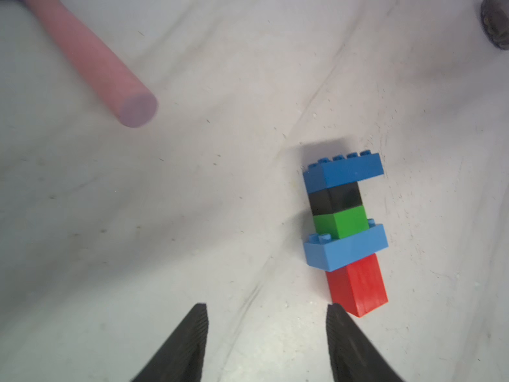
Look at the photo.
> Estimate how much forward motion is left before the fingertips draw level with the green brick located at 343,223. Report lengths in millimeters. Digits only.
90
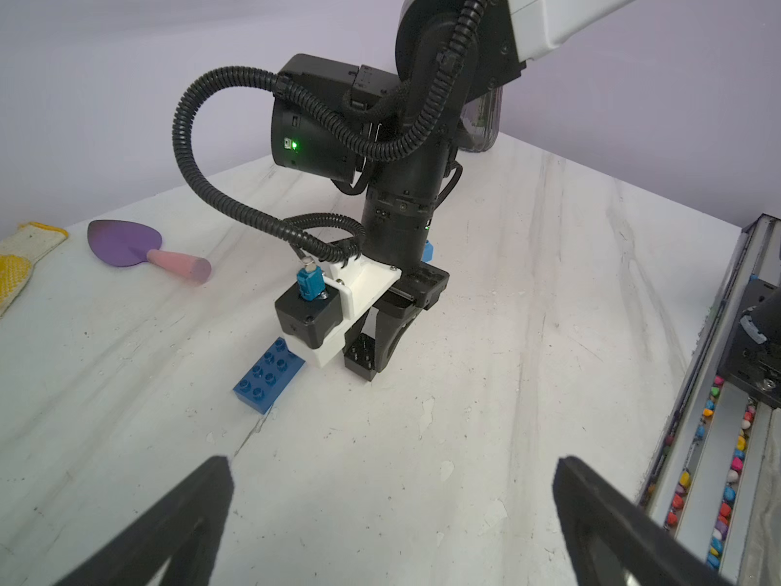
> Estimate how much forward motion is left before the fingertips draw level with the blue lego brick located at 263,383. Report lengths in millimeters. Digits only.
178
